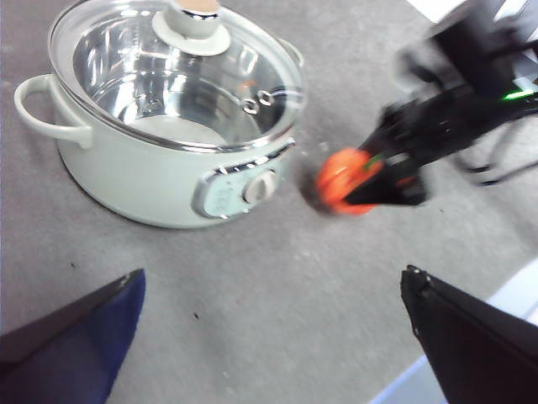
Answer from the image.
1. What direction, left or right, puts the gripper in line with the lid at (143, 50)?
left
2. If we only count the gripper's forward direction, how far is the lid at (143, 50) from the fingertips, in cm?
34.0 centimetres
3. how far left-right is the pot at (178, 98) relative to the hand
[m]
0.121 metres left
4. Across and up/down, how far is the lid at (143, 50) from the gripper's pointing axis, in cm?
14.5 centimetres left and 8.1 centimetres up
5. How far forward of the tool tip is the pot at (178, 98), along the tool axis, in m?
0.382 metres
